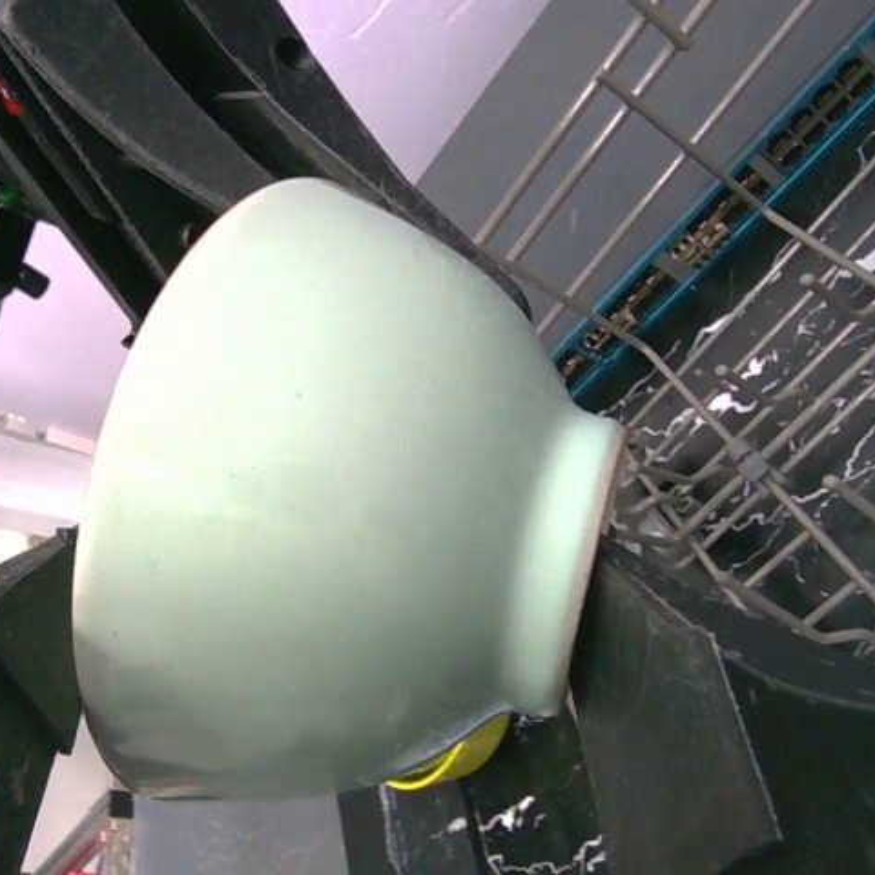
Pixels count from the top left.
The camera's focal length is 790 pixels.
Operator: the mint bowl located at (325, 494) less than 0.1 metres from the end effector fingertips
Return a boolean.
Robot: True
